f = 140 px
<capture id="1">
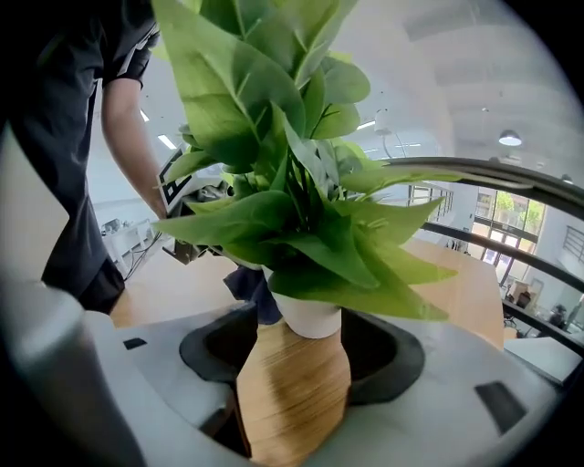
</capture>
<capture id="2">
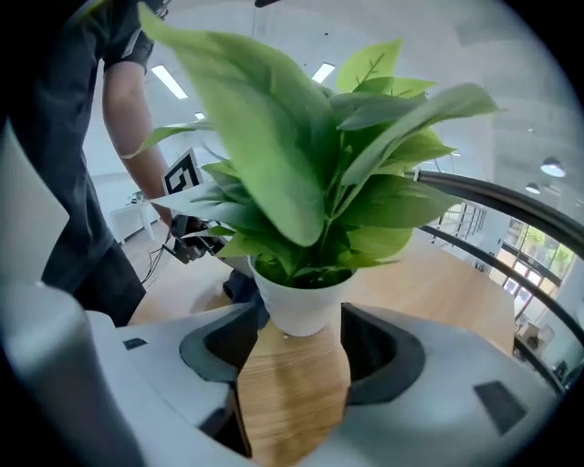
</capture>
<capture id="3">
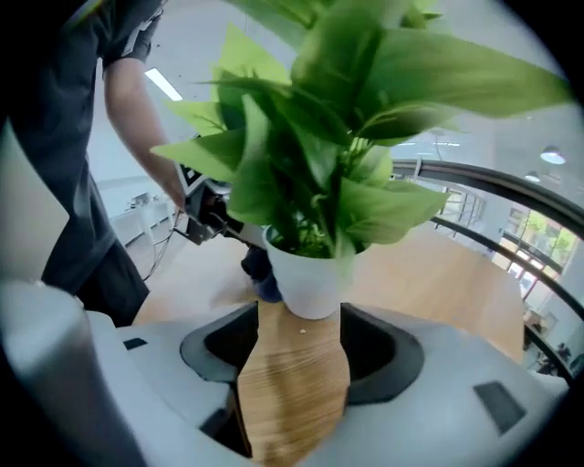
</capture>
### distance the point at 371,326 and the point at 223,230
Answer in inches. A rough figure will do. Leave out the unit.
8

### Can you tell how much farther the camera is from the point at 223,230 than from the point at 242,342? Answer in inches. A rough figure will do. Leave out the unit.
4

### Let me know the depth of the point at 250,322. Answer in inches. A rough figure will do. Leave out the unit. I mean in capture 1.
3

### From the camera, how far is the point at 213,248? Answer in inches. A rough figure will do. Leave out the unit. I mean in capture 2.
7

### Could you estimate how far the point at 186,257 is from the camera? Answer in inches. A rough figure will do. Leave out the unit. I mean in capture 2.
7

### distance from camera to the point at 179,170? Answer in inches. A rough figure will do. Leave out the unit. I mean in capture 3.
5

